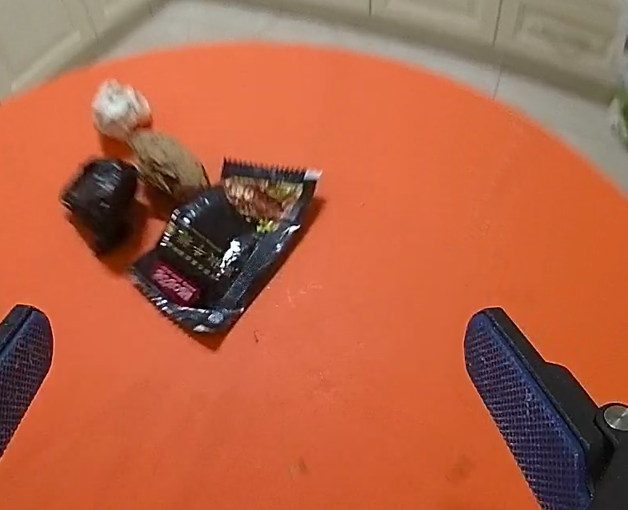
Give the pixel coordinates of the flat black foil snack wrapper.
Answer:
(226, 245)

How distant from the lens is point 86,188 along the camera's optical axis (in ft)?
0.704

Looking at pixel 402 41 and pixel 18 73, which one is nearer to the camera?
pixel 18 73

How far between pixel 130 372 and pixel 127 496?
0.054 meters

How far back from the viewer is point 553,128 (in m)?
1.227

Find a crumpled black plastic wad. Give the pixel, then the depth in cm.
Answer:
(102,201), 21.2 cm

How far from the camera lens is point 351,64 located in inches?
11.97

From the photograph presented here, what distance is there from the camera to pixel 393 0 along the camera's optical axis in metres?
1.322

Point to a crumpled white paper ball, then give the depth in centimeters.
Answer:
(118, 109), 25.3 centimeters

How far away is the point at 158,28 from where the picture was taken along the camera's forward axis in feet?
5.058

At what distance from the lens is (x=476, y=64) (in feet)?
4.510

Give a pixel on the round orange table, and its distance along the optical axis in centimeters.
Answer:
[341,457], 17.6 centimeters

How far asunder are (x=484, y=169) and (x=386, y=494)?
168 millimetres

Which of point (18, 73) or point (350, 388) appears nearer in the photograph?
point (350, 388)

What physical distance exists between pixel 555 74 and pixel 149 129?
4.432 ft

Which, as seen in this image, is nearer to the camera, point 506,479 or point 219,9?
point 506,479

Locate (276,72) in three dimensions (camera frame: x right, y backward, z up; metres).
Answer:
(-0.023, -0.302, 0.117)

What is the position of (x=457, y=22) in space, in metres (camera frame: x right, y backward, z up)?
(0.439, -1.290, 0.660)

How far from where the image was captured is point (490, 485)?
0.545ft

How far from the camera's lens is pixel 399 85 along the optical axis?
0.953 ft

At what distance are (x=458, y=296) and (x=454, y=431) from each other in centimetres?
6.0
